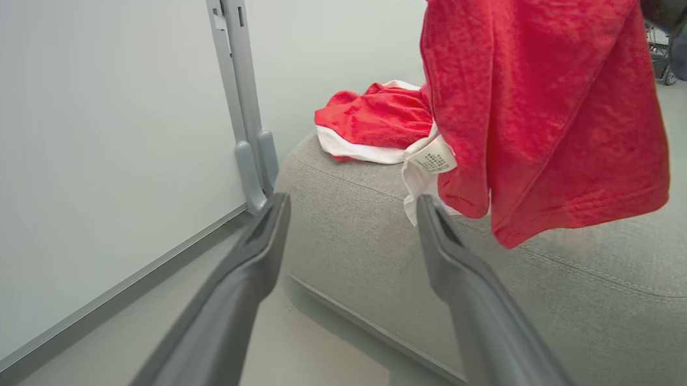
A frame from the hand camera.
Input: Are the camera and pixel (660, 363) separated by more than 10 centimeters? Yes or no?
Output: Yes
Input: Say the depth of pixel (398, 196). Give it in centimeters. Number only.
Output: 39.3
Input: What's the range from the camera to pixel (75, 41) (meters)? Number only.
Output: 0.435
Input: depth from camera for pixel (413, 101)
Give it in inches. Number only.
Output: 17.6
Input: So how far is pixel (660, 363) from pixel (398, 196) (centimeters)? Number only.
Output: 30.7
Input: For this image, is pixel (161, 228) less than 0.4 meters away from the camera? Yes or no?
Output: No
